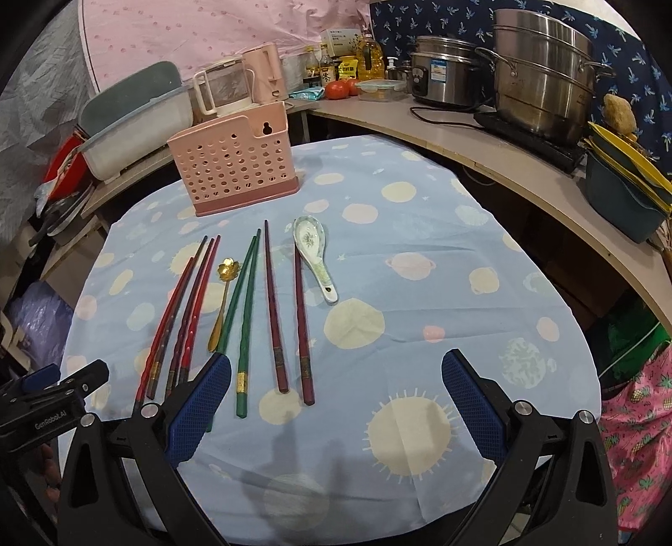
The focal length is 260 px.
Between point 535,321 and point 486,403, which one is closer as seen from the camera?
point 486,403

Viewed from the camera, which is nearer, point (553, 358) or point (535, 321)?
point (553, 358)

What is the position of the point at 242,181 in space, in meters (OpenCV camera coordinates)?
(-0.150, -0.159, 0.367)

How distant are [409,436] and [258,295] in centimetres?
19.6

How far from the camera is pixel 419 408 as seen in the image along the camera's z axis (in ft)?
0.572

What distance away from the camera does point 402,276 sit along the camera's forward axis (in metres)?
0.263

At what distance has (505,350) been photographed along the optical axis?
194 mm

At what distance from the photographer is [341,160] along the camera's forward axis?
0.460 metres

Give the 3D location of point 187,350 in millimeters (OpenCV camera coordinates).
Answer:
(-149, 66, 221)

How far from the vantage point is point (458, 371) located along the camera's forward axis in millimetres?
91

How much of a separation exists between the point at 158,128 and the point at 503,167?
2.962 ft

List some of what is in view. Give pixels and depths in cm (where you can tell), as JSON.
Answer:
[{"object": "teal tub", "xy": [622, 202]}, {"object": "white ceramic spoon", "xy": [313, 256], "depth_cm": 28.7}, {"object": "red chopsticks", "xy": [159, 327], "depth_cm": 24.4}, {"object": "rice cooker", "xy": [445, 72], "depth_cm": 54.7}, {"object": "grey basin", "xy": [135, 122]}, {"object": "curved wooden counter", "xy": [483, 147], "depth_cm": 43.0}]

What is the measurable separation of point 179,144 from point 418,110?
0.660m

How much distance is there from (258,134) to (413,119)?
1.389 feet

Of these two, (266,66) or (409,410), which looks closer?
(409,410)

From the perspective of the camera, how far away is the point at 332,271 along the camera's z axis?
277mm

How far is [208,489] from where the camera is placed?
13.6 cm

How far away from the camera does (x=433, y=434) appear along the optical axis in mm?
159
